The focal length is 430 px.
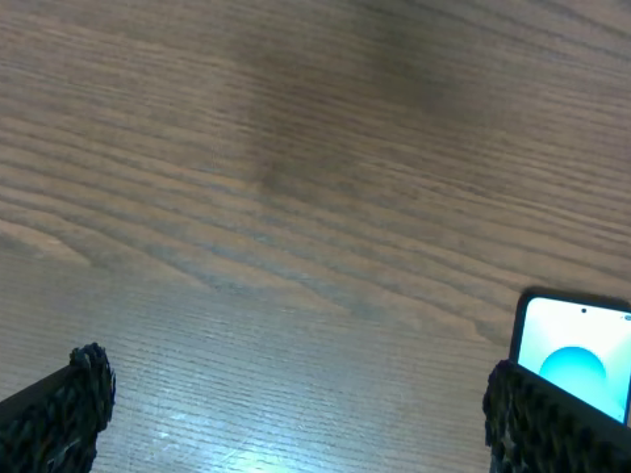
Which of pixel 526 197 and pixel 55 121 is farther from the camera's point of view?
pixel 526 197

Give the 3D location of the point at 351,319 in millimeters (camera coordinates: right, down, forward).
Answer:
(22, 52, 268)

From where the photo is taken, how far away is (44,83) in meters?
0.256

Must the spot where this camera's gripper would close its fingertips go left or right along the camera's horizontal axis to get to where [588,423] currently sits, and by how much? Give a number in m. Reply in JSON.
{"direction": "right", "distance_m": 0.050}

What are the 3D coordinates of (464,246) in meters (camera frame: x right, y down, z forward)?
(0.094, 0.006, 0.275)

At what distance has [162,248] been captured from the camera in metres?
0.259

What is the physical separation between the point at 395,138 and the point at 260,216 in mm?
98

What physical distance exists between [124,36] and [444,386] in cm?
29.8

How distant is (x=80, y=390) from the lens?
0.090 meters

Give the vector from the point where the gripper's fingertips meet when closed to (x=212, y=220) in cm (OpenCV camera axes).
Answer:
(-5.9, -4.4, 16.7)

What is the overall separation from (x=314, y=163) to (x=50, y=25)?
186 millimetres

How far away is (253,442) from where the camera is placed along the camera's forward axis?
0.261 m

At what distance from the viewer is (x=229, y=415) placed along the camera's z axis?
26.0 centimetres

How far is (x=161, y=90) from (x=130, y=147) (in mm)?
41

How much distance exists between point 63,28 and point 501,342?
0.339 m

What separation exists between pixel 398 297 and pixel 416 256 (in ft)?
0.091

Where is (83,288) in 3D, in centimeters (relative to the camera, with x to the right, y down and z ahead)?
(-14.2, 3.2, 25.5)

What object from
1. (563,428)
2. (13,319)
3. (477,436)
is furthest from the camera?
(477,436)

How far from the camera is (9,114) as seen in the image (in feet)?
0.833

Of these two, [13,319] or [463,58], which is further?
[463,58]

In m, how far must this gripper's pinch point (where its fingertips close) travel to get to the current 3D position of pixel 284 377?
0.177

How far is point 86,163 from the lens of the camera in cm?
25.7

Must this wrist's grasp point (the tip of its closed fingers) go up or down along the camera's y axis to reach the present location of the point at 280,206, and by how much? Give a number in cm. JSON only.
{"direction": "up", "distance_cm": 5.2}

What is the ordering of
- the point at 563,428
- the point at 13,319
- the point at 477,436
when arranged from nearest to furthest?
1. the point at 563,428
2. the point at 13,319
3. the point at 477,436

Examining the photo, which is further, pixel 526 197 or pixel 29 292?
pixel 526 197

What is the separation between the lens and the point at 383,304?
0.884 ft

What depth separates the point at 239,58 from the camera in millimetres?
266
